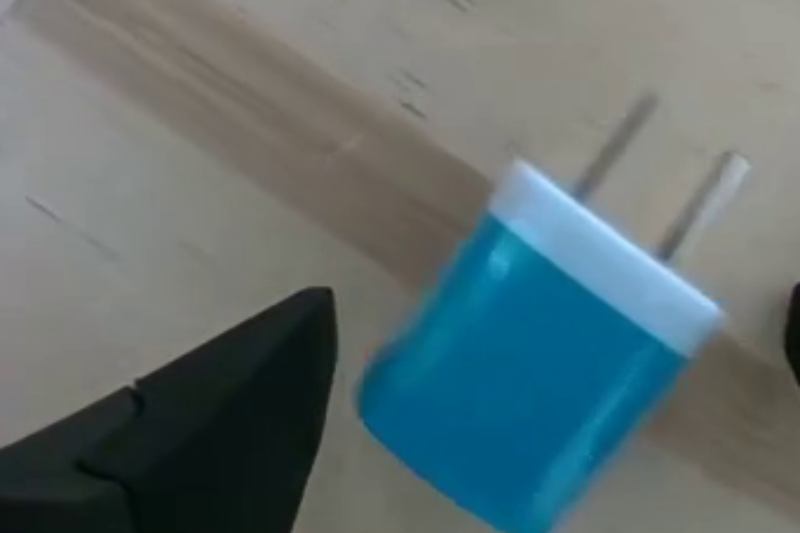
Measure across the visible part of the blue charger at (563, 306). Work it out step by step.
Physical size ~ 3.1 cm
Edges: (468, 239), (671, 382)
Size in the image = sqrt((671 - 468)**2 + (382 - 239)**2) = 248 px
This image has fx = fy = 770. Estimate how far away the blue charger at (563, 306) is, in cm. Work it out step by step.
Depth = focal length * physical size / size in the image = 770 * 3.1 / 248 = 9.6 cm
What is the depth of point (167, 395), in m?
0.07
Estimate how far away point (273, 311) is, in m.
0.10
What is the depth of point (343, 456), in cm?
12.1
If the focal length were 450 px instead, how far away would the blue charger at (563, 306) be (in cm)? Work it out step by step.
Depth = focal length * physical size / size in the image = 450 * 3.1 / 248 = 5.6 cm
